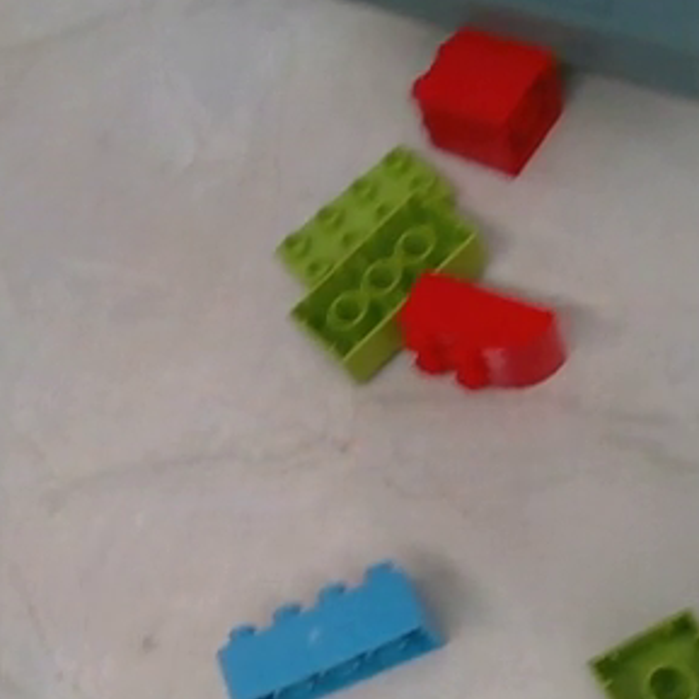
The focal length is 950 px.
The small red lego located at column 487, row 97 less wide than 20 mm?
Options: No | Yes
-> No
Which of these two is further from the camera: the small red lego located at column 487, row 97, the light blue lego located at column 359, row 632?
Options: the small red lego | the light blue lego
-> the small red lego
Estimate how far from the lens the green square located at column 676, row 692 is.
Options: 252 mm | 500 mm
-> 252 mm
